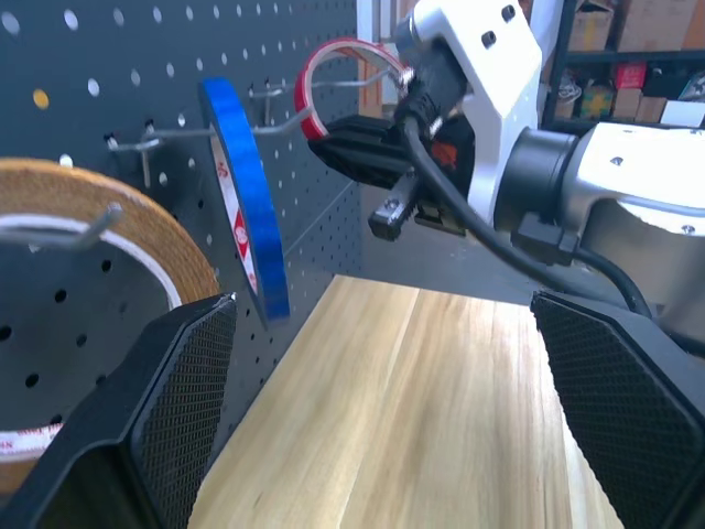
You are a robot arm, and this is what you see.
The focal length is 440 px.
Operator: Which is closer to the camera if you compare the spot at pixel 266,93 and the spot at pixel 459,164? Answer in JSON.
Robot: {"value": "spot at pixel 459,164"}
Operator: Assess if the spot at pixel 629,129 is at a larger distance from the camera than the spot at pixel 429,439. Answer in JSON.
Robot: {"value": false}
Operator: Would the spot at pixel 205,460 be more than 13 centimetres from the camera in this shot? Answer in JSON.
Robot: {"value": false}
